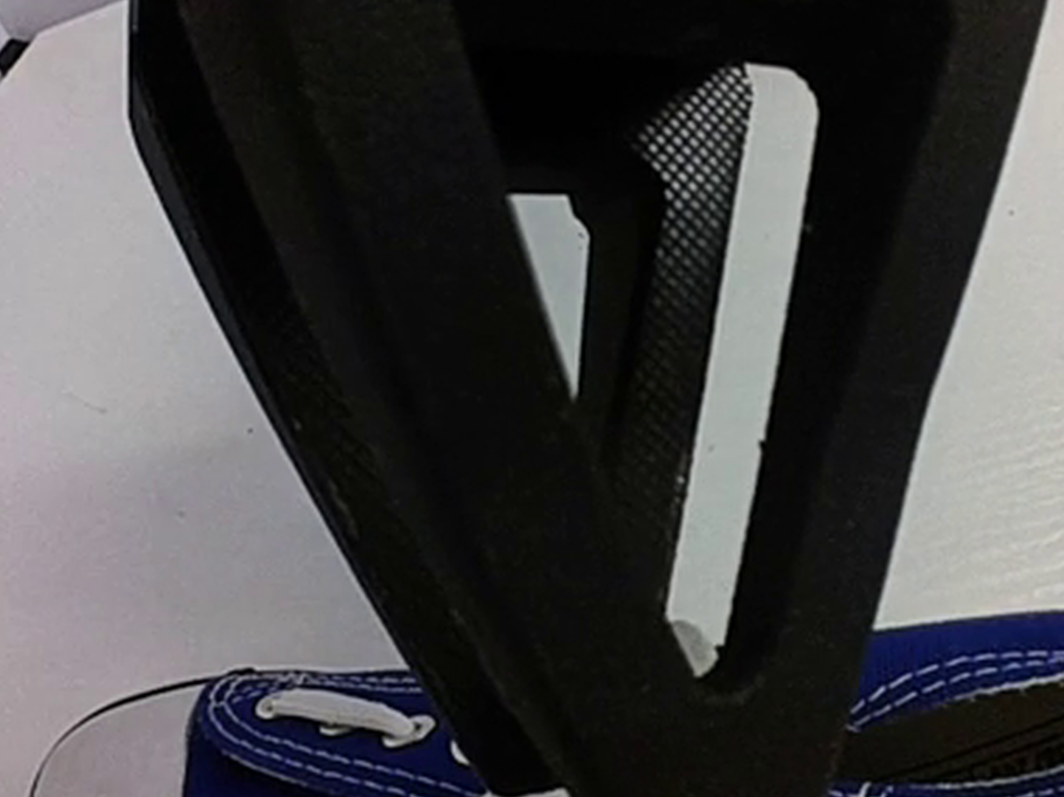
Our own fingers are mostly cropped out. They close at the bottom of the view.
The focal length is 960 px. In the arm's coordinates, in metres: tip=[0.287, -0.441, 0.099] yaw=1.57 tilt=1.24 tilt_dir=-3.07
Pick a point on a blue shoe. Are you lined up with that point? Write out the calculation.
Blue shoe: at (1062, 789)
Where the gripper would land if lowered straight down: (657, 795)
Error right in the image ≈ 0.053 m
Error up in the image ≈ 0.007 m
Image right, in the arm's axes = (cos(yaw), sin(yaw)) = (cos(1.57), sin(1.57)) = (0.001, 1.000)
Image up, in the arm's axes = (-sin(yaw), cos(yaw)) = (-1.000, 0.001)
Move = error right × image right + error up × image up = 0.053 × (0.001, 1.000) + 0.007 × (-1.000, 0.001) = (-0.007, 0.053) m
New position = tip + move = (0.287, -0.441) + (-0.007, 0.053) = (0.280, -0.388) m
Length of the move = √((-0.007)² + 0.053²) = 0.053 m
Lined up (within 0.02 m)? 0.053 ≥ 0.02, so no
